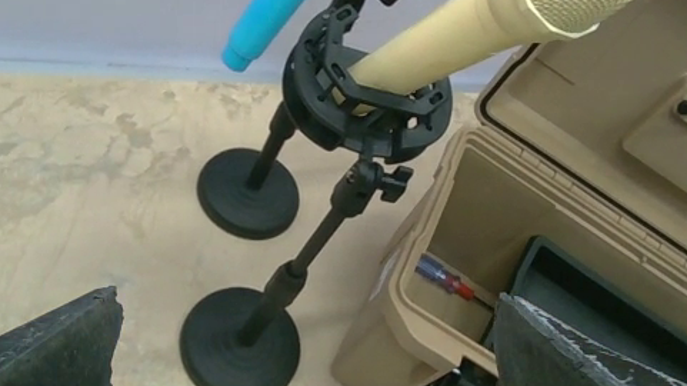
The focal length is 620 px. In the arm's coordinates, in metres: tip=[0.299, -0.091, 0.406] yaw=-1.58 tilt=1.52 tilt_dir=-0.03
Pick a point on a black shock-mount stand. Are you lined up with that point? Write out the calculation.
Black shock-mount stand: pixel (240, 348)
Going straight down, the gripper lands: below the image
Gap right in the image ≈ 0.070 m
Gap up in the image ≈ 0.167 m
Image right, in the arm's axes = (cos(yaw), sin(yaw)) = (cos(-1.58), sin(-1.58)) = (-0.009, -1.000)
Image up, in the arm's axes = (-sin(yaw), cos(yaw)) = (1.000, -0.009)
Move = gap right × image right + gap up × image up = 0.070 × (-0.009, -1.000) + 0.167 × (1.000, -0.009) = (0.166, -0.072) m
New position = tip + move = (0.299, -0.091) + (0.166, -0.072) = (0.465, -0.163) m
Distance to move = √(0.166² + (-0.072)²) = 0.181 m
Lined up (within 0.02 m)? 0.181 ≥ 0.02, so no
